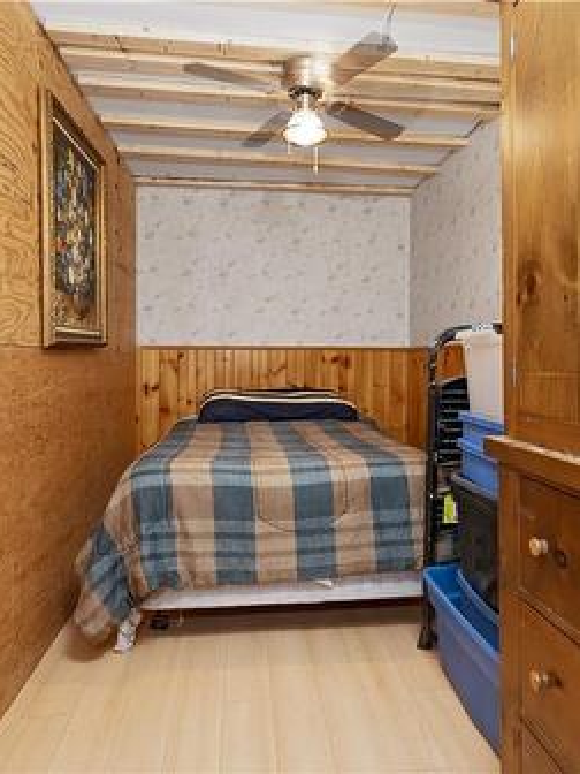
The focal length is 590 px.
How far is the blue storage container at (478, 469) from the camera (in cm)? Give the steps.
Opposite edges: (483, 439), (485, 492)
Physical size ≈ 16.8 cm
Apparent size = sqrt((485 - 483)^2 + (492 - 439)^2) = 53 px
Depth = focal length * physical size / apparent size = 590 * 16.8 / 53 = 187.0 cm
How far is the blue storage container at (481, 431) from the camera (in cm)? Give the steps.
Opposite edges: (460, 430), (504, 430)
Physical size ≈ 13.7 cm
Apparent size = 504 - 460 = 44 px
Depth = focal length * physical size / apparent size = 590 * 13.7 / 44 = 183.7 cm
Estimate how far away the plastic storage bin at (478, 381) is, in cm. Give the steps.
Opposite edges: (480, 328), (483, 416)
Physical size ≈ 28.8 cm
Apparent size = sqrt((483 - 480)^2 + (416 - 328)^2) = 88 px
Depth = focal length * physical size / apparent size = 590 * 28.8 / 88 = 193.1 cm
